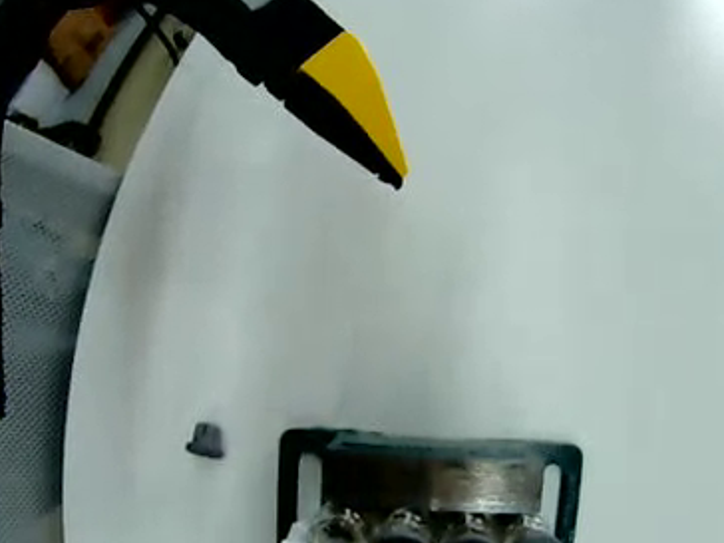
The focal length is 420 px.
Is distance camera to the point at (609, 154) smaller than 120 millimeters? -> No.
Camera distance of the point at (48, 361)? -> Approx. 223 millimeters.
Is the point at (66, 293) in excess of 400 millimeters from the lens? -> No.
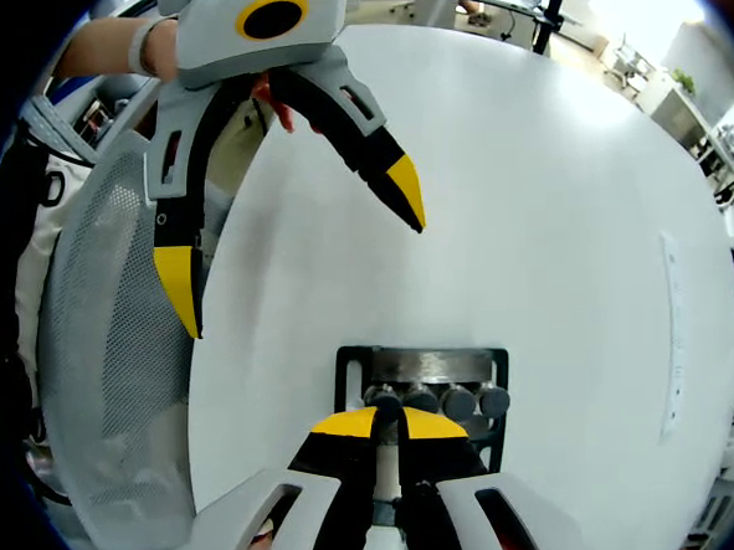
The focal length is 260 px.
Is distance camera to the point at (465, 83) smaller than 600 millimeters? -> Yes.
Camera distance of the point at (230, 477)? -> Approx. 173 millimeters.
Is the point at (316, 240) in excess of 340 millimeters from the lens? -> No.
